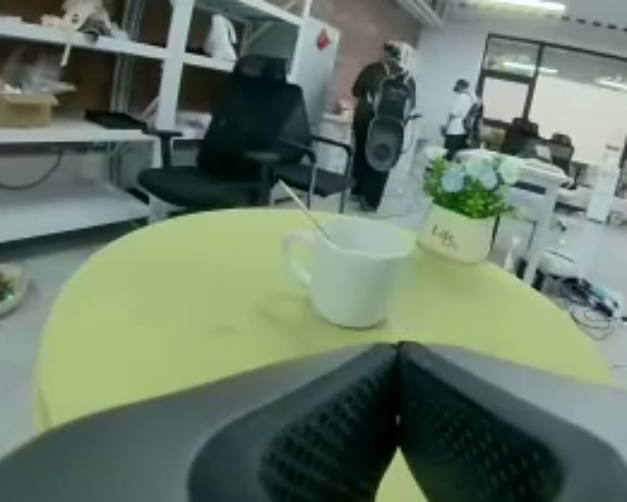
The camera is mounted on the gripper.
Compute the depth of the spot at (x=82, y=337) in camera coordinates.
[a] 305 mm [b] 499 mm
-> [a] 305 mm
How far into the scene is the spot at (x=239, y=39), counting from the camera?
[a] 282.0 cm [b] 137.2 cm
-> [a] 282.0 cm
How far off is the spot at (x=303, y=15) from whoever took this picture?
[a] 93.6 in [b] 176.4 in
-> [a] 93.6 in
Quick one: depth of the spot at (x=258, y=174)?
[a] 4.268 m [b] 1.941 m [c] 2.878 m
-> [b] 1.941 m
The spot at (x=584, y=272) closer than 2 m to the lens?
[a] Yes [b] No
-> [b] No
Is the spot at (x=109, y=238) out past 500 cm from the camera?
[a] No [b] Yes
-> [a] No
